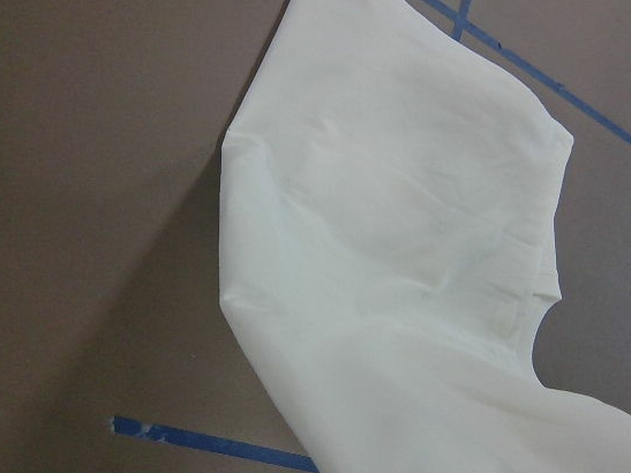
farther from viewpoint the spot at pixel (586, 110) vs the spot at pixel (436, 10) ... The spot at pixel (586, 110).
camera range to the spot at pixel (97, 451) ... 33.5 centimeters.
the spot at pixel (517, 318) z distance from camera ... 47.8 centimeters.
the spot at pixel (385, 19) observed depth ... 43.8 centimeters.
